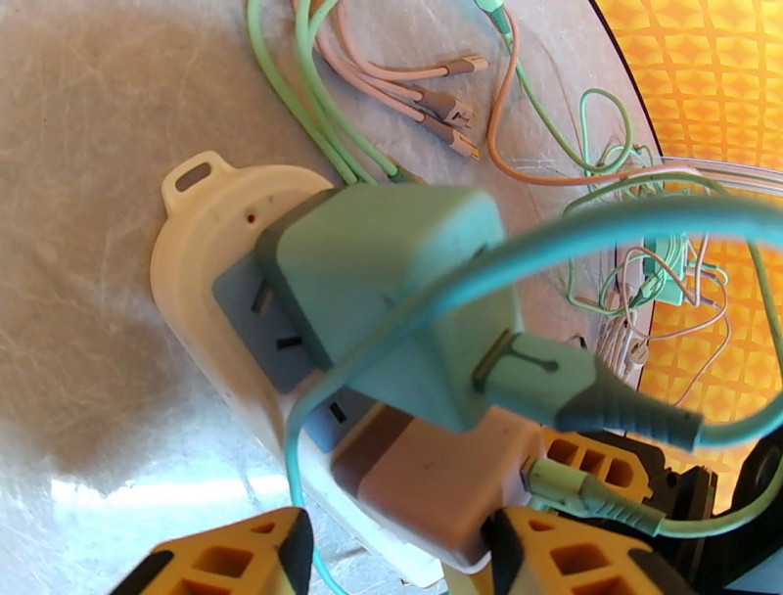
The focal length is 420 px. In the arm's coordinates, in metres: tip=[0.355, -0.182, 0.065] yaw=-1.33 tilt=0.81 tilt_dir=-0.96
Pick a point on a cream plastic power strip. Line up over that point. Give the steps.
Cream plastic power strip: at (221, 205)
Where the gripper would land: (404, 515)
Gap right in the picture ~ -0.026 m
Gap up in the picture ~ 0.071 m
Picture right, in the arm's axes = (cos(yaw), sin(yaw)) = (cos(-1.33), sin(-1.33)) = (0.238, -0.971)
Picture up, in the arm's axes = (-sin(yaw), cos(yaw)) = (0.971, 0.238)
Move = gap right * picture right + gap up * picture up = -0.026 * (0.238, -0.971) + 0.071 * (0.971, 0.238) = (0.063, 0.042) m
New position = tip + move = (0.355, -0.182) + (0.063, 0.042) = (0.418, -0.140) m
Distance to move = sqrt(0.063**2 + 0.042**2) = 0.076 m
Lined up before the move (within 0.02 m)? 0.076 >= 0.02, so no
